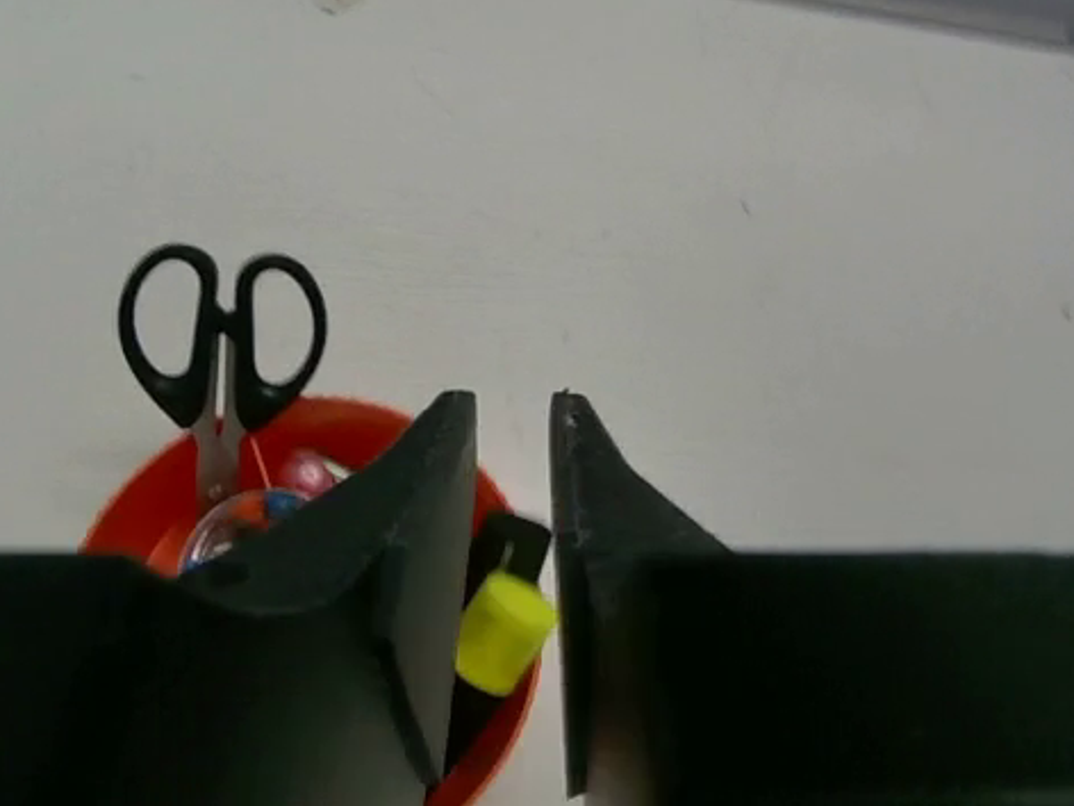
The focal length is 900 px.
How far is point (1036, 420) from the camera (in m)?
0.486
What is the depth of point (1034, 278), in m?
0.531
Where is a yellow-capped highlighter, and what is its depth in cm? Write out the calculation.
Pixel: (506, 624)
Endpoints: (470, 684), (529, 584)
Size in the image = √((529 − 470)² + (684 − 584)²) = 116 px
Physical size ≈ 3.6 cm
Distance = focal length × physical size / size in the image = 900 × 3.6 / 116 = 27.9 cm
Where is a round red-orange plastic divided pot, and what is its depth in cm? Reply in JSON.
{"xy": [146, 522], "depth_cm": 29.4}
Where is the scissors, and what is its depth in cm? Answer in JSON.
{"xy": [183, 392], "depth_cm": 28.4}
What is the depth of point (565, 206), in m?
0.486
